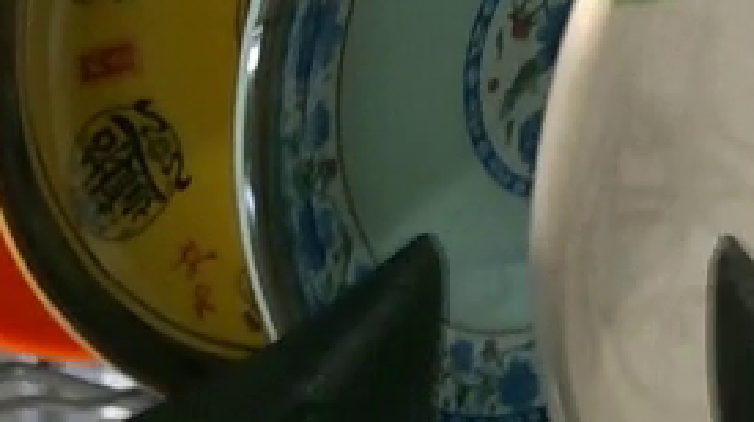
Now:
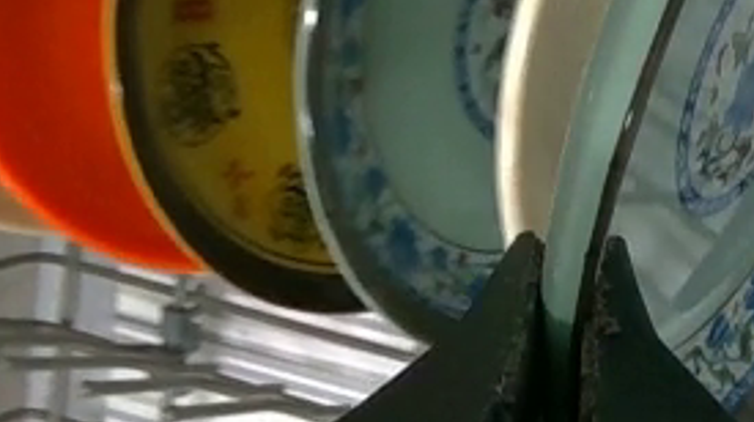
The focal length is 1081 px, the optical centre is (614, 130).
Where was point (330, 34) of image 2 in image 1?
[283, 103]
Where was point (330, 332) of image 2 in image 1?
hidden
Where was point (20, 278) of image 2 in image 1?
out of view
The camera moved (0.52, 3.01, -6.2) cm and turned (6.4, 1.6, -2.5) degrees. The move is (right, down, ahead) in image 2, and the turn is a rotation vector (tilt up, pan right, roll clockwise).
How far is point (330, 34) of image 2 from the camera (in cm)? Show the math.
Same point in image 1: (283, 103)
Lens distortion: small
Corrected for the turn = (283, 103) rotated by (-6.4, -1.6, 2.5) degrees = (248, 209)
Parallax in y = 209 - 34 = 175 px
Pixels from centre = 209 - 130 = 79 px
Depth = (focal length * move down - pixels from centre * move ahead) / parallax = (1081 * 3.01 - 79 * (-6.2)) / 175 = (3253.81 - (-489.8)) / 175 = 3743.61 / 175 = 21.4 cm
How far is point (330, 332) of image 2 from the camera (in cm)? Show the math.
Same point in image 1: hidden, so can't triangulate
Estimated depth ≈ 36.4 cm
